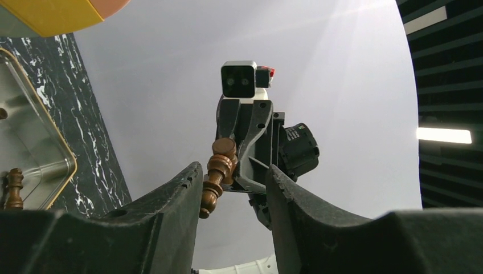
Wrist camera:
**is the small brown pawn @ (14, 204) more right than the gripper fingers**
No

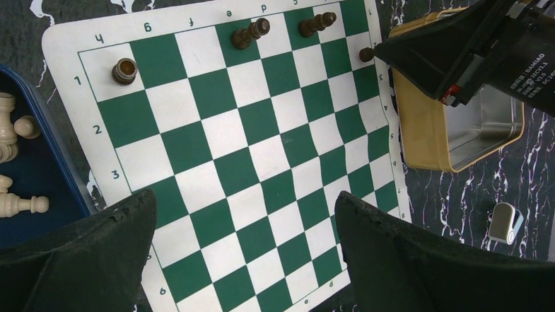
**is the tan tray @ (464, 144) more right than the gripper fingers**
Yes

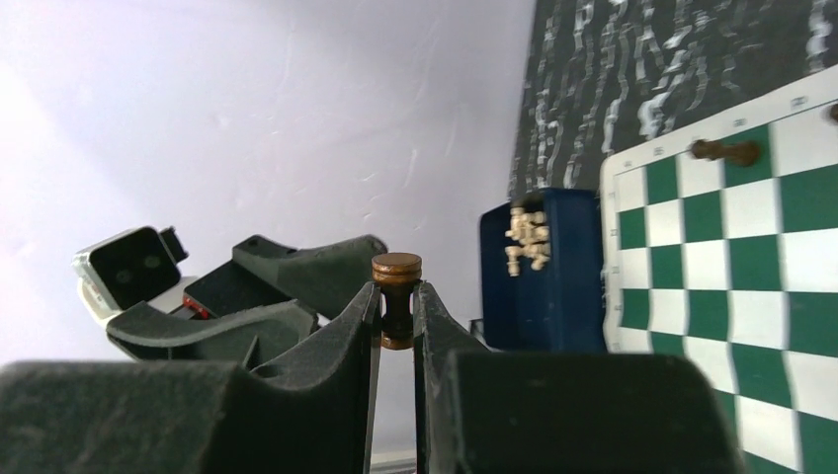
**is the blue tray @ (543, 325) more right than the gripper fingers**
Yes

